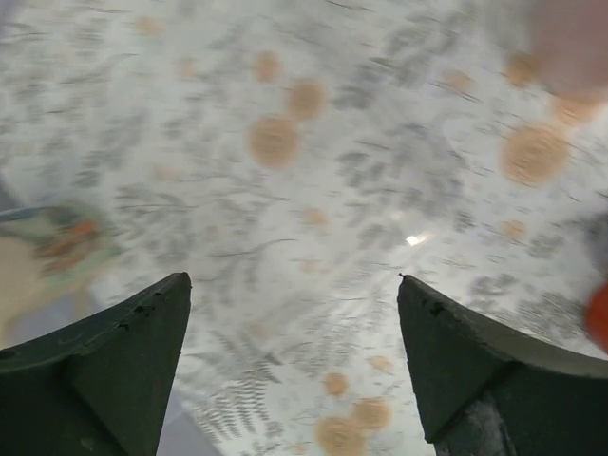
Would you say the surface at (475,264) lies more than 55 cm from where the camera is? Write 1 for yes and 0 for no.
0
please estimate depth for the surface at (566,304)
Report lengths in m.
about 0.286 m
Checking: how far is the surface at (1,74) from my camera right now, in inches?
about 14.7 in
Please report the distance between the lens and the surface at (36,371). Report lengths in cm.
about 6.2 cm
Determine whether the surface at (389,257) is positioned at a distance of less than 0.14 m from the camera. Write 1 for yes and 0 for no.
0
